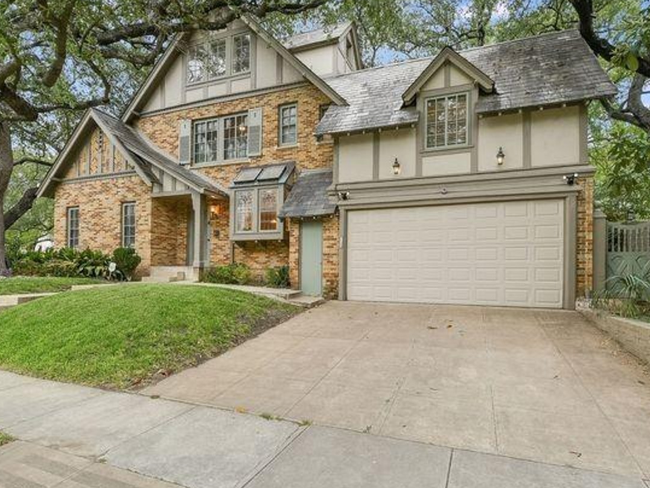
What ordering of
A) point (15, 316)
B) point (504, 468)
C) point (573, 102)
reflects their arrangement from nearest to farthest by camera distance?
point (504, 468) → point (15, 316) → point (573, 102)

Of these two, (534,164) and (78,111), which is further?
(78,111)

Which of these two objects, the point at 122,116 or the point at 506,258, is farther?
the point at 122,116

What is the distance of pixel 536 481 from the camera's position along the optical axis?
2505 mm

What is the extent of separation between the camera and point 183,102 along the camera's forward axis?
1422cm

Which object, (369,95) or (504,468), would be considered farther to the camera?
(369,95)

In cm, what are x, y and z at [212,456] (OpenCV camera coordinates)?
(-88, 165, 279)

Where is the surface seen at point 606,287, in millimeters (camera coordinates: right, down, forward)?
(6158, 977, 8361)

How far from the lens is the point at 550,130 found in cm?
917

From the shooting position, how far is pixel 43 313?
6.81 metres

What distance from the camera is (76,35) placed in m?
10.0

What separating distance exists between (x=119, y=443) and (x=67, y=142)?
14.4m

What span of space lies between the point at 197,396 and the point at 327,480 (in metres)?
2.15

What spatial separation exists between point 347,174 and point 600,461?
29.3ft

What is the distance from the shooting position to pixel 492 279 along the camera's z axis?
361 inches

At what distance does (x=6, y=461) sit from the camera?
269 centimetres

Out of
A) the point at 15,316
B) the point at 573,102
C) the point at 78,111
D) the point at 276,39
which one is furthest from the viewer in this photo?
the point at 78,111

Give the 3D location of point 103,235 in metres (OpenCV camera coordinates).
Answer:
(-8.19, -0.31, 13.50)

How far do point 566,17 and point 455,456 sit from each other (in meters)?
17.4

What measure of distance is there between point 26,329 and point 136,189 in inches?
304

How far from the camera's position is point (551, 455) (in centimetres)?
285

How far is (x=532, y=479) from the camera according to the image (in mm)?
2530

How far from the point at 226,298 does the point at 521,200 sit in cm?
732
